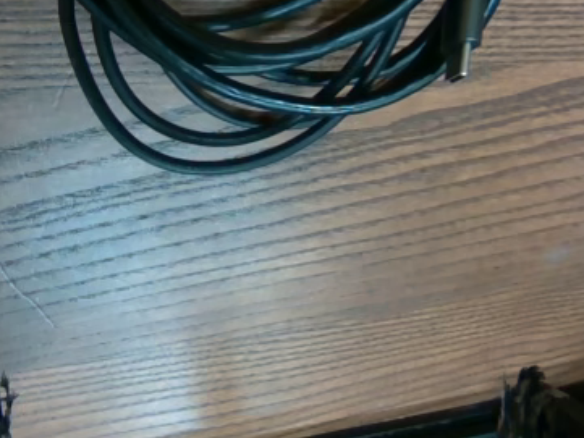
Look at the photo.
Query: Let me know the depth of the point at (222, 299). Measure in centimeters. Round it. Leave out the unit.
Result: 22
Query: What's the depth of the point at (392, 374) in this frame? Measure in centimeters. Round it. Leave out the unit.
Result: 28
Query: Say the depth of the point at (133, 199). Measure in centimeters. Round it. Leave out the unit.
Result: 18
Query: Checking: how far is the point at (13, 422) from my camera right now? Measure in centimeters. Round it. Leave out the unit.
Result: 23
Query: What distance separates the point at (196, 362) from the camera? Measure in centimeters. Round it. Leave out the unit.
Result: 24
